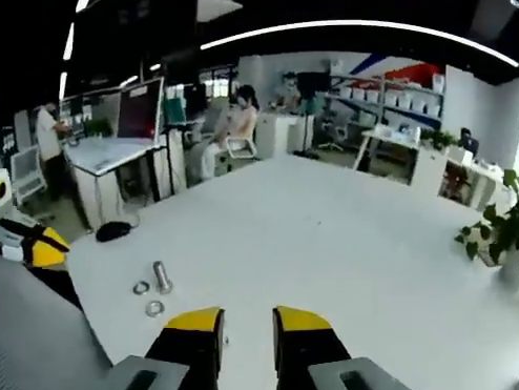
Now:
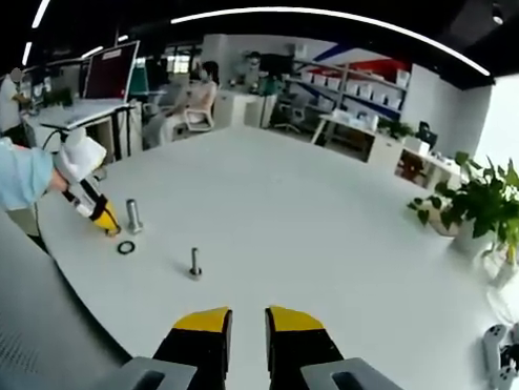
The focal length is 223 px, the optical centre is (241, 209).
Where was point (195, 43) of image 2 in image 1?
[232, 66]
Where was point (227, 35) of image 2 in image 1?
[261, 55]
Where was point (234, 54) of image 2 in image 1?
[272, 74]
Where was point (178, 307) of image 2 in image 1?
hidden
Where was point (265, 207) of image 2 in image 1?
[302, 259]
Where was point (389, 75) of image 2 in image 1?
[425, 81]
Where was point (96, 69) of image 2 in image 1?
[125, 107]
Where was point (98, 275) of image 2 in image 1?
[125, 334]
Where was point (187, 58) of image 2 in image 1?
[226, 81]
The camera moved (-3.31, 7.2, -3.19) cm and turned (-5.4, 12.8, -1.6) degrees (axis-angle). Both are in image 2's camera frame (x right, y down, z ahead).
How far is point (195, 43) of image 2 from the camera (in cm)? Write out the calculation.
Match in image 1: (232, 66)
Lens distortion: too large to triangulate
Depth ≈ 493.5 cm
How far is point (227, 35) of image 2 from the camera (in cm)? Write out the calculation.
Match in image 1: (261, 55)
Lens distortion: too large to triangulate
Depth ≈ 483.5 cm
